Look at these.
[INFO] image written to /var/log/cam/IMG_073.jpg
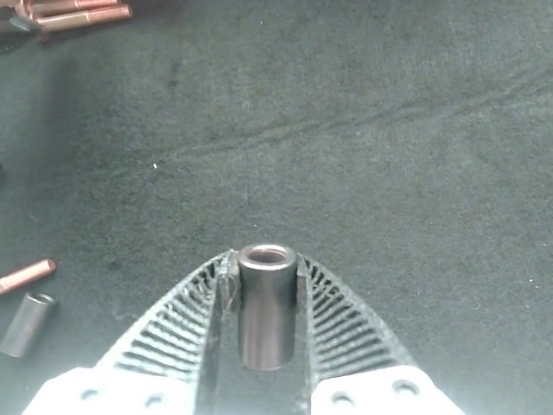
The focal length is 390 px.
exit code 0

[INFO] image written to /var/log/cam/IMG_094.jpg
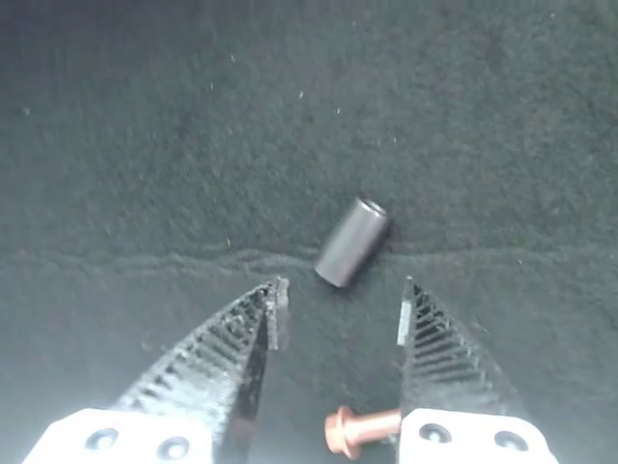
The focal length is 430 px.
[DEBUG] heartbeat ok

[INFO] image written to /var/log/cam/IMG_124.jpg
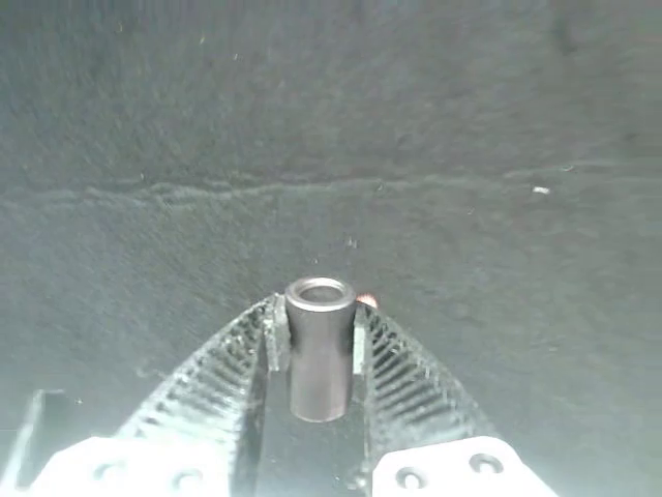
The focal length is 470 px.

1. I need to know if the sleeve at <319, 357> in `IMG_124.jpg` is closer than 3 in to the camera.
no
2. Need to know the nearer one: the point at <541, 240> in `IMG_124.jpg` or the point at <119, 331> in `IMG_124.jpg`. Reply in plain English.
Going with the point at <541, 240> in `IMG_124.jpg`.
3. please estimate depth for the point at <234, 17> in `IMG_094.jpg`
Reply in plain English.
The depth is 7.6 in.
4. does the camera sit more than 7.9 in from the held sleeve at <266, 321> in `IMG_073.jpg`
no
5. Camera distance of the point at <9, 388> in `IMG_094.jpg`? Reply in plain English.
11.0 in.
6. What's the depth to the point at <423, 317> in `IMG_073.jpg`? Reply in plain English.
Around 8.0 in.
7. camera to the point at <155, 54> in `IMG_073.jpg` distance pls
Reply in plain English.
Close to 10.5 in.
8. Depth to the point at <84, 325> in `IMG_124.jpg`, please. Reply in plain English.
The camera is 10.7 in from the point at <84, 325> in `IMG_124.jpg`.
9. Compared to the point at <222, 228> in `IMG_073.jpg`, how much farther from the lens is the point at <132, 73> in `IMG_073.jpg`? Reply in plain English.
The gap is 1.4 in.
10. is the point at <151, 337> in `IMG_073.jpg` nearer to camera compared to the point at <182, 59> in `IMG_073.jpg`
yes
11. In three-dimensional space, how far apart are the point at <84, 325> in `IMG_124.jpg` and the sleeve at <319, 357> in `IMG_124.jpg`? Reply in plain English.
They're about 7.9 in apart.
